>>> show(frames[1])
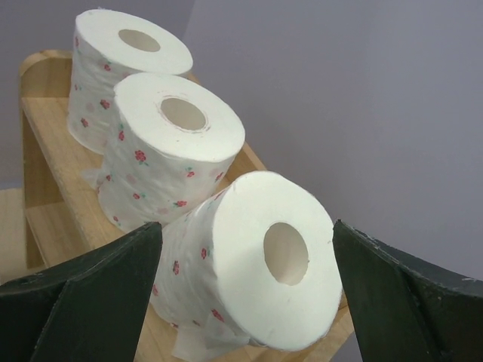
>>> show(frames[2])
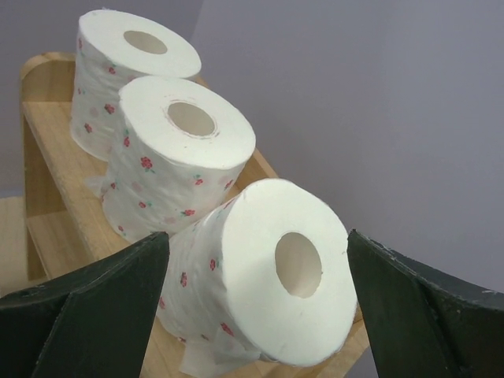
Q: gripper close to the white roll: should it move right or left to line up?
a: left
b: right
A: a
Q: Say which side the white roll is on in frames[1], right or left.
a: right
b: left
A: b
